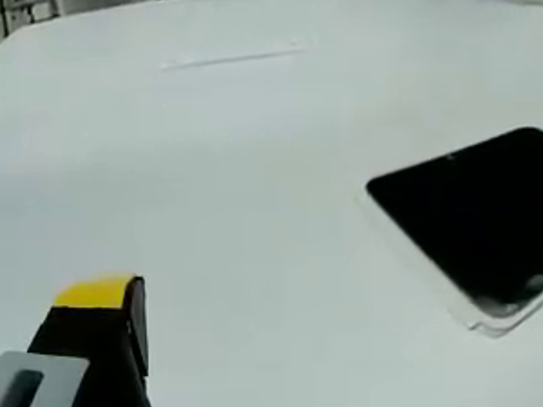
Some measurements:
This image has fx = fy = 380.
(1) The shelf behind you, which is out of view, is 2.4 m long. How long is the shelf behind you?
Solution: 2.4 m
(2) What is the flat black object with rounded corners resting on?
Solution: The white surface
(3) Let me know the depth of the big white table at (x=181, y=167).
Solution: Roughly 36.8 cm
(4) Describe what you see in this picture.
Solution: A flat black object with rounded corners and a clear edge lies on a white surface, with a black and yellow gripper part at the lower left.
(5) For this image, is the spot at (x=274, y=15) less than 40 cm away from the camera? (Y/N)
Solution: N
(6) What is the depth value of the spot at (x=475, y=84)?
Solution: Roughly 48.6 cm
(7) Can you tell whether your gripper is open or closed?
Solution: No, only part of the gripper seems to be in view, so I can't tell whether it is open or closed.
(8) Give me the depth of the spot at (x=212, y=116).
Solution: Roughly 44.4 cm
